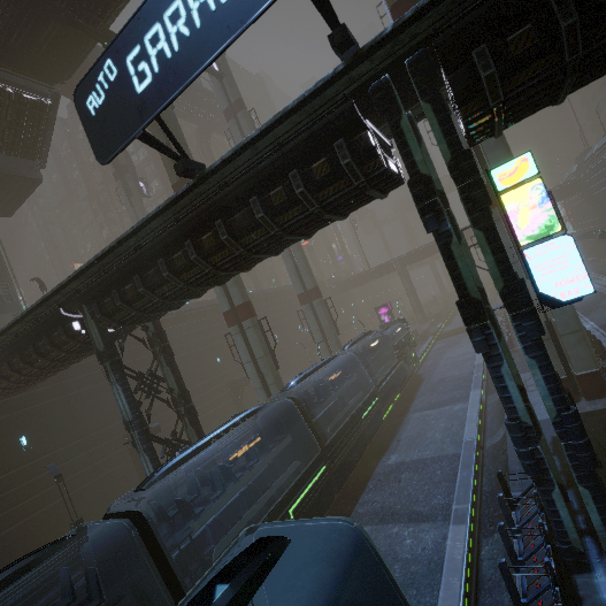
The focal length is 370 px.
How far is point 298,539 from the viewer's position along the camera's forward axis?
531cm

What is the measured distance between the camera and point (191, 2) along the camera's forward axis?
7.41 meters

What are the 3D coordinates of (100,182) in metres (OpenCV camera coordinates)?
(-37.78, -22.31, 69.54)

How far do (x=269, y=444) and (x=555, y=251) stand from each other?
12859mm

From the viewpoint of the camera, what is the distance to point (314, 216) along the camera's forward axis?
1025 centimetres

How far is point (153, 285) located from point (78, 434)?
1815 cm

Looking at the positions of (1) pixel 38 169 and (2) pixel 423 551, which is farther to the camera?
(1) pixel 38 169

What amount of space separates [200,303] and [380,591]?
123 feet

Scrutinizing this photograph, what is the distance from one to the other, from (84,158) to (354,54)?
81895 mm

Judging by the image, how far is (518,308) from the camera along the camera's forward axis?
7.93m

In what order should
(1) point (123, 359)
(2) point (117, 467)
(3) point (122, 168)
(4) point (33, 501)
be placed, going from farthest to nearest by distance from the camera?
(3) point (122, 168) > (1) point (123, 359) > (2) point (117, 467) > (4) point (33, 501)

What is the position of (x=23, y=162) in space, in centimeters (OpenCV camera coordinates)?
(-2104, -1047, 2808)

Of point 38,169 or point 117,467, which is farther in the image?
point 38,169

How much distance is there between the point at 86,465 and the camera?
24.0 m

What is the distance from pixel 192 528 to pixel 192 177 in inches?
378

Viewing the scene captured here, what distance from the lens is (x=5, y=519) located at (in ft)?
64.4

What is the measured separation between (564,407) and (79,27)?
2942cm

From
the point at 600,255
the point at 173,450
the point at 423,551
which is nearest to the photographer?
the point at 423,551

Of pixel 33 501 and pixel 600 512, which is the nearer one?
pixel 600 512

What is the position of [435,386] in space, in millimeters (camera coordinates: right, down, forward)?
(10593, 6805, 29295)

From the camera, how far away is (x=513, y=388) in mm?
8163

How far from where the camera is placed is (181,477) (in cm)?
2790

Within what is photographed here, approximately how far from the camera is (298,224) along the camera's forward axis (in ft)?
34.3
